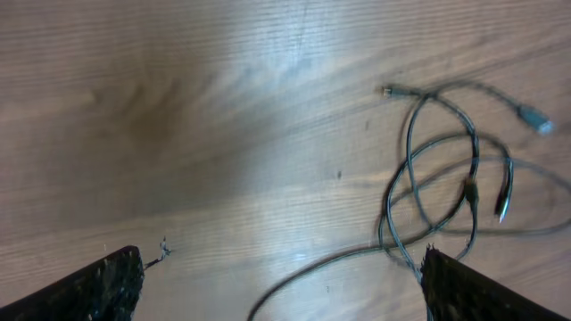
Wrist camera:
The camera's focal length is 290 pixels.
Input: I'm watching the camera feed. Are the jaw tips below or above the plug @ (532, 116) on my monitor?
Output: Below.
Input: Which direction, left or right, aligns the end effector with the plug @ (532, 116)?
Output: Right.
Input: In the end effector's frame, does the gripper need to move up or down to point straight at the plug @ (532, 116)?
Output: Down.
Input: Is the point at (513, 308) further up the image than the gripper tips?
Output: No.
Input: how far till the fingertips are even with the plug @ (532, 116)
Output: About 0.227 meters.
